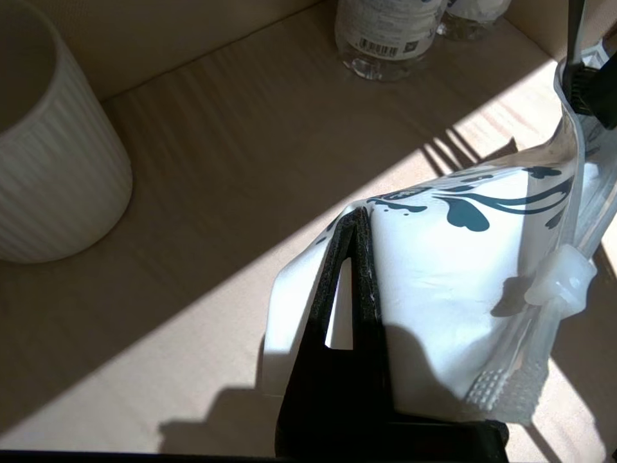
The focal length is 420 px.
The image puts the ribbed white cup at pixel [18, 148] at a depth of 160 millimetres.
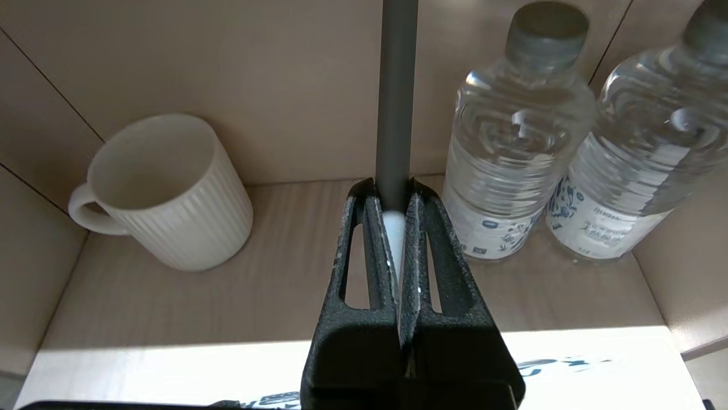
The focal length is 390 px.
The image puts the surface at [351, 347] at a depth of 75 millimetres.
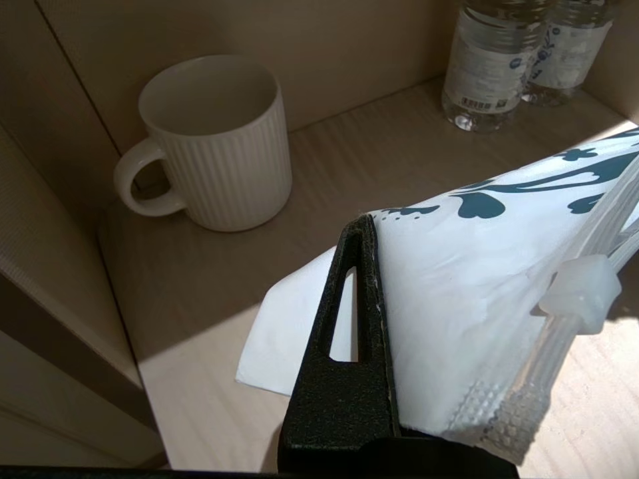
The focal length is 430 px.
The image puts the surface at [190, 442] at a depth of 247 millimetres.
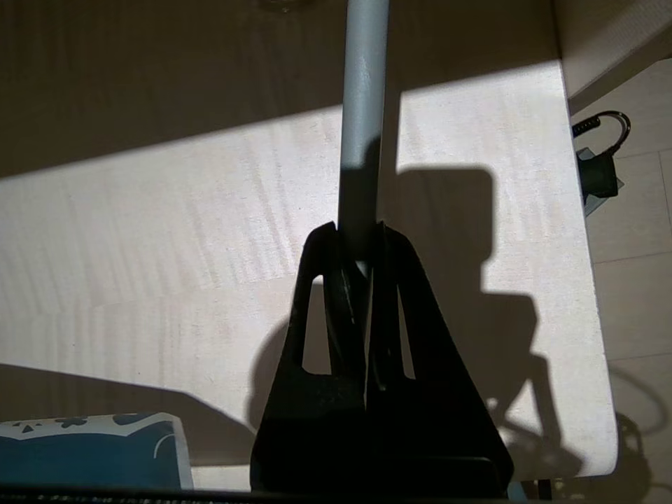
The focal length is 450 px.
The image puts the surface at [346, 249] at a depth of 117 millimetres.
